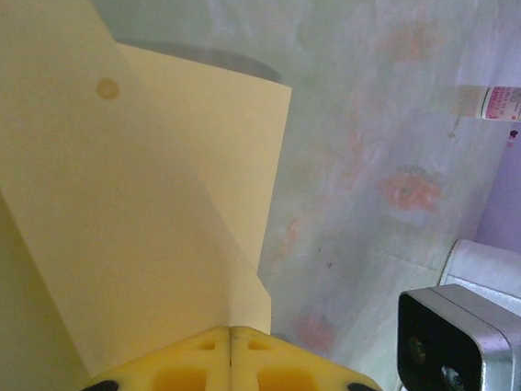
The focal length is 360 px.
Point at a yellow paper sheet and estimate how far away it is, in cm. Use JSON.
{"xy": [144, 269], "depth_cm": 7.6}
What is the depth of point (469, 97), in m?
0.27
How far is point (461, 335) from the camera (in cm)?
11.9
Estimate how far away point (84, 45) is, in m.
0.06
